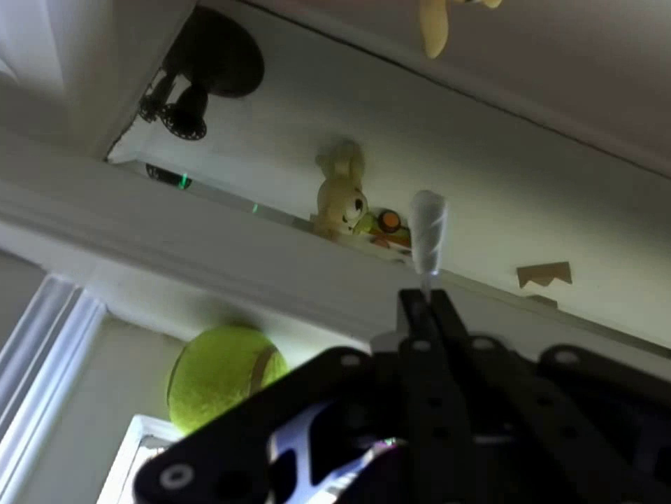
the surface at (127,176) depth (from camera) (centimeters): 31
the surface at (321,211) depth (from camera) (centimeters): 54
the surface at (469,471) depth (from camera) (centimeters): 8
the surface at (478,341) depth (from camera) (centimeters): 13
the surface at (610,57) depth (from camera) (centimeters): 42
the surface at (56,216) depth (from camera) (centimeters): 26
